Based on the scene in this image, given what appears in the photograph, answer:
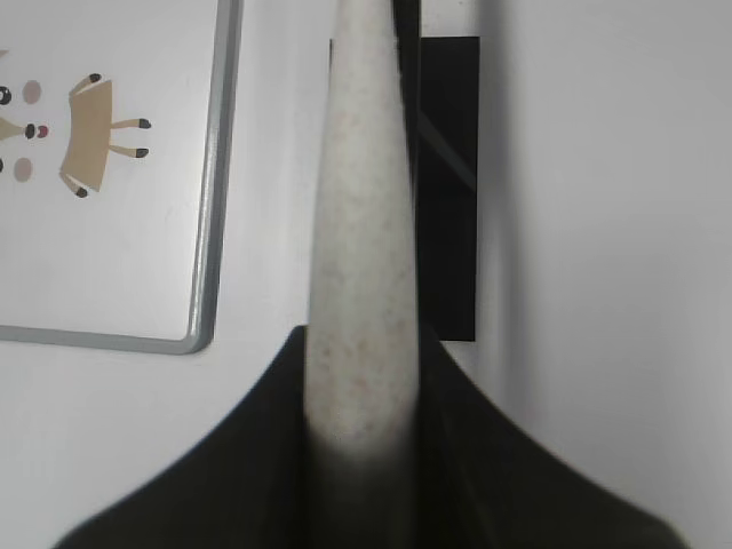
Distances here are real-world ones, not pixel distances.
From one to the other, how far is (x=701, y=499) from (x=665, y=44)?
0.224 metres

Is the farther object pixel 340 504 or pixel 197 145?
pixel 197 145

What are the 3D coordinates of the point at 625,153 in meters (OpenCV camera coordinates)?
(0.129, -0.050, 0.283)

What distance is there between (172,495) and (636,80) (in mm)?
294

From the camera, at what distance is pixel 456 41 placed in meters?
0.292

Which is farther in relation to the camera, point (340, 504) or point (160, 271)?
point (160, 271)

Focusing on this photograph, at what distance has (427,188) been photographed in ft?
0.917

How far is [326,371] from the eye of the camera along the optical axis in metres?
0.091

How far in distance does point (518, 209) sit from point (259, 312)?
0.145m

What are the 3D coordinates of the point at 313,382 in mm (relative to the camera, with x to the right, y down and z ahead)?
(-9, 21, 92)

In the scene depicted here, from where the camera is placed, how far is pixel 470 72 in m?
0.290

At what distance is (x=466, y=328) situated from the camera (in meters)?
0.283

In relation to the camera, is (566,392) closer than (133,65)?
Yes

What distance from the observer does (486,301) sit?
0.286 m

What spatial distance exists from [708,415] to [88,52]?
37.0 centimetres

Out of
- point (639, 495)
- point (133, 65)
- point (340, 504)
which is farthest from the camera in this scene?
point (133, 65)

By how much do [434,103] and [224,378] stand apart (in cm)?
18.0

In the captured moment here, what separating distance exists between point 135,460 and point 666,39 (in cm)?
34.8

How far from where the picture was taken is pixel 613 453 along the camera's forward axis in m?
0.276

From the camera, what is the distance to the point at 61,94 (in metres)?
0.308

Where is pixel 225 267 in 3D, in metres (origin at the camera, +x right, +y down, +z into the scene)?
(-0.076, 0.007, 0.300)

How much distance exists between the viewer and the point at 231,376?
0.296 metres

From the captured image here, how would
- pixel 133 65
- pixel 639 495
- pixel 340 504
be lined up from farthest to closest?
pixel 133 65 > pixel 639 495 > pixel 340 504
